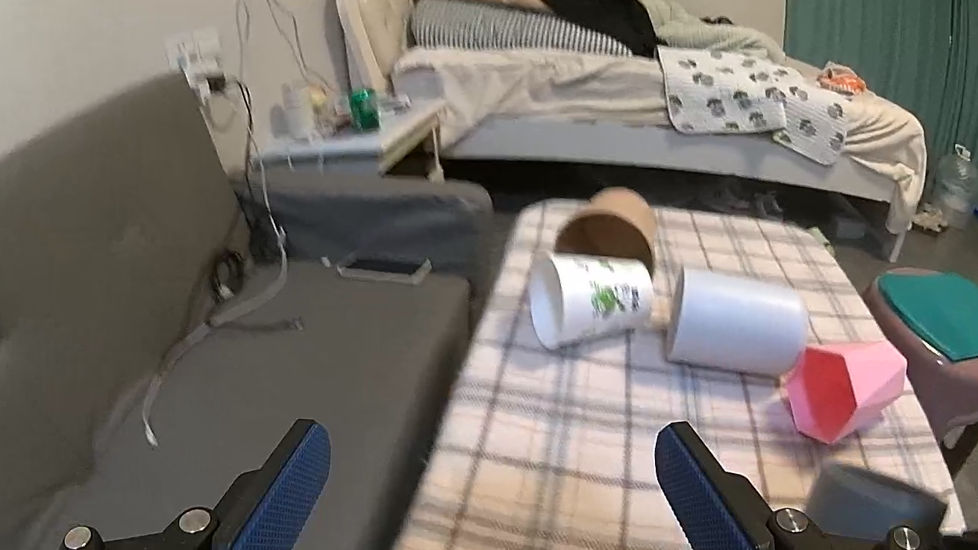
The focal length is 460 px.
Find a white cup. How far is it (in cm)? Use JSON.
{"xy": [580, 298], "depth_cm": 31.6}
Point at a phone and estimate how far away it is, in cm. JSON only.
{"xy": [356, 267], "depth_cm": 84.0}
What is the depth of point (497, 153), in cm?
145.9
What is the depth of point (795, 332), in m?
0.272
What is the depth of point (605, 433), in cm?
28.4
